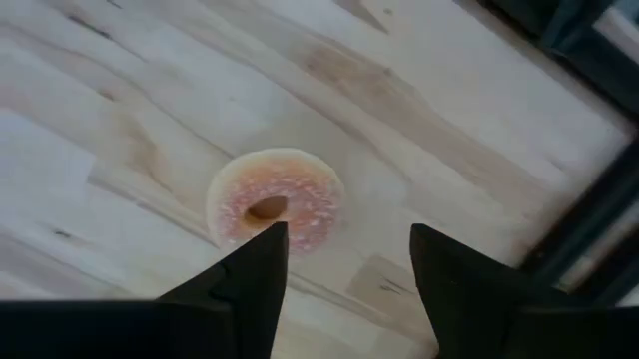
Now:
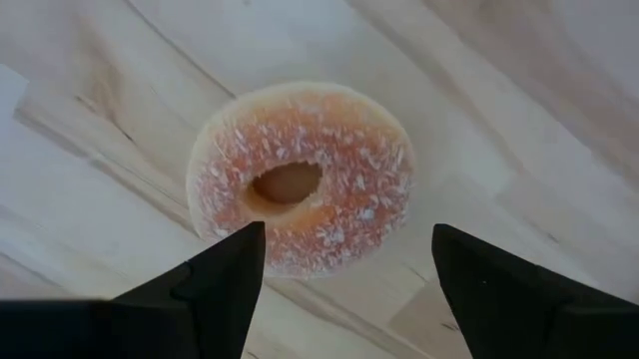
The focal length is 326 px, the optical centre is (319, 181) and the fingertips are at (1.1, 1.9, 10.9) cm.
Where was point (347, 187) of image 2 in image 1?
[301, 209]
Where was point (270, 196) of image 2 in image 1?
[258, 216]
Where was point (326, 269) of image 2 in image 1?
[297, 257]
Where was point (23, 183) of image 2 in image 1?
[93, 222]
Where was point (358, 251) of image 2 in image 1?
[315, 244]
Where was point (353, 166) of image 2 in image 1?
[304, 197]
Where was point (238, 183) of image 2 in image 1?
[238, 213]
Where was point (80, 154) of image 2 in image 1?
[131, 199]
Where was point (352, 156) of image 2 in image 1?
[303, 191]
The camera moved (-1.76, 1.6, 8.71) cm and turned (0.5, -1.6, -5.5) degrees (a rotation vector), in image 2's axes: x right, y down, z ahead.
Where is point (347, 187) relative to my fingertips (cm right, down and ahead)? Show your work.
Same point in image 1: (301, 209)
Lens distortion: small
With the camera's turn undone = (301, 209) rotated by (-0.5, 1.6, 5.5) degrees = (307, 210)
Disparity in x = 307 - 347 = -40 px
Pixels from centre = 307 - 319 = -12 px
Depth = (focal length * move right - pixels from centre * move ahead) / disparity = (326 * (-1.76) - (-12) * 8.71) / (-40) = (-573.76 - (-104.52)) / (-40) = -469.24 / (-40) = 11.7 cm
Right of the camera = (x - centre x) * depth / focal length = (347 - 319) * 11.7 / 326 = 1.0 cm
Down from the camera = (y - centre y) * depth / focal length = (187 - 181) * 11.7 / 326 = 0.2 cm
Offset = (right, down, depth) - fingertips = (1.0, 0.2, 11.7) - (1.1, 1.9, 10.9) = (-0.1, -1.7, 0.8) cm
Between the fingers? maybe
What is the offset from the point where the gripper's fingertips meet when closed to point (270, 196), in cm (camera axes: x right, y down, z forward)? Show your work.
Same point in image 1: (258, 216)
Lens distortion: small
With the camera's turn undone = (258, 216) rotated by (-0.5, 1.6, 5.5) degrees = (264, 213)
Disparity in y = 213 - 196 = 17 px
Pixels from centre = 213 - 181 = 32 px
Depth = (focal length * move down - pixels from centre * move ahead) / disparity = (326 * 1.6 - 32 * 8.71) / 17 = (521.6 - 278.72) / 17 = 242.88 / 17 = 14.3 cm
Right of the camera = (x - centre x) * depth / focal length = (270 - 319) * 14.3 / 326 = -2.1 cm
Down from the camera = (y - centre y) * depth / focal length = (196 - 181) * 14.3 / 326 = 0.7 cm
Offset = (right, down, depth) - fingertips = (-2.1, 0.7, 14.3) - (1.1, 1.9, 10.9) = (-3.2, -1.2, 3.4) cm
Between the fingers? no
